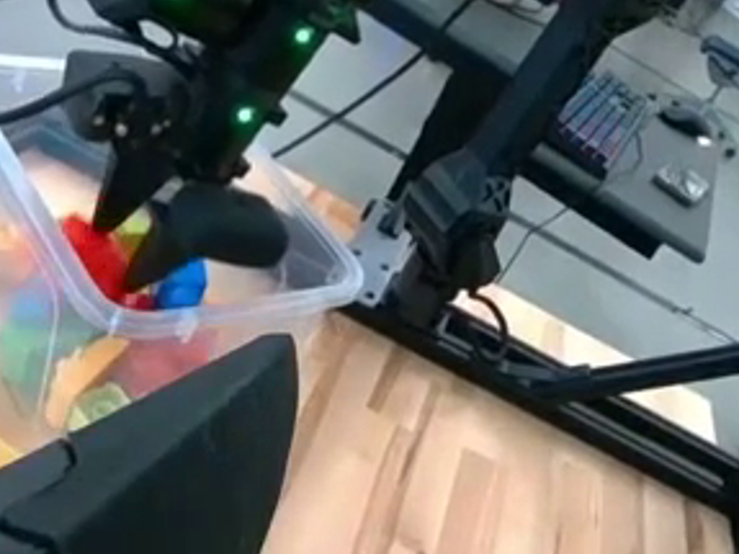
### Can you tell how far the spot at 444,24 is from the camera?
109.8cm from the camera.

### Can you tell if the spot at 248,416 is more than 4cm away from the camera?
yes

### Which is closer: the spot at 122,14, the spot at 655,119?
The spot at 122,14 sits closer.

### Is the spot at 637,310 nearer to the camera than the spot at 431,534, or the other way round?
I'd say the spot at 431,534.

